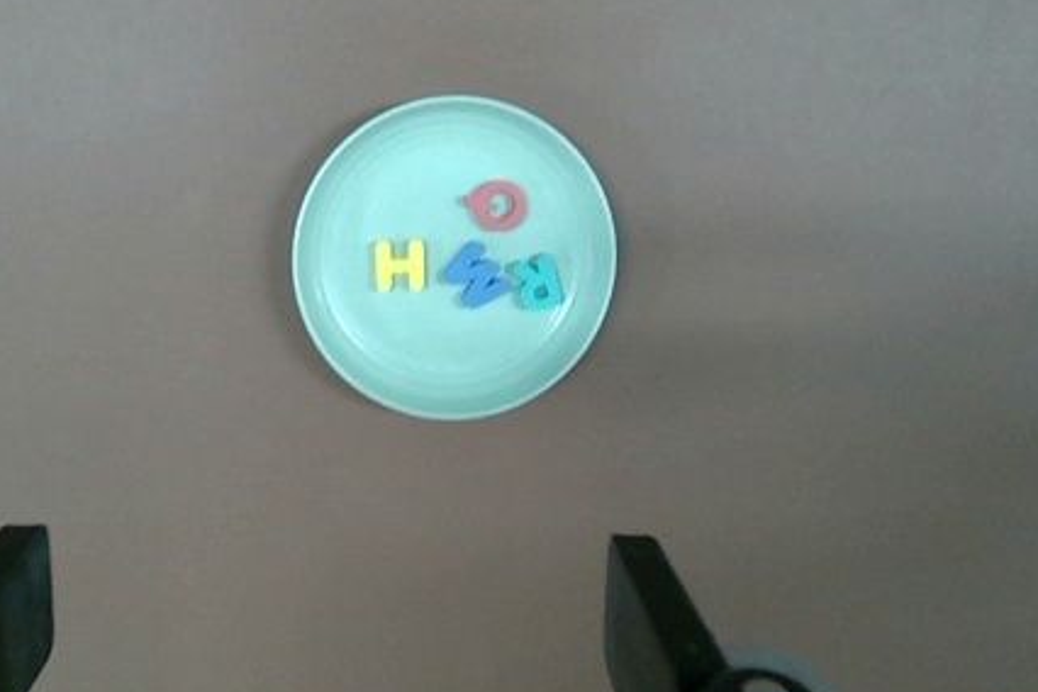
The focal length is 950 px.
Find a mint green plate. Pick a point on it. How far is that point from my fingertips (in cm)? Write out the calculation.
Where the fingertips would meet: at (330, 581), depth ≈ 16.4 cm
Mint green plate: at (427, 354), depth ≈ 60.5 cm
Ahead = object depth - fingertip depth = 60.5 - 16.4 = 44.1 cm
Right of the fingertips ≈ 3.4 cm
Down from the fingertips ≈ 2.1 cm
Total distance = sqrt(ahead^2 + right^2 + down^2) = sqrt(44.1^2 + 3.4^2 + 2.1^2) = 44.3 cm
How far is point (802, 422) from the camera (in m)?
0.63
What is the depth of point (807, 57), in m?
0.61
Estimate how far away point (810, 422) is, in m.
0.63
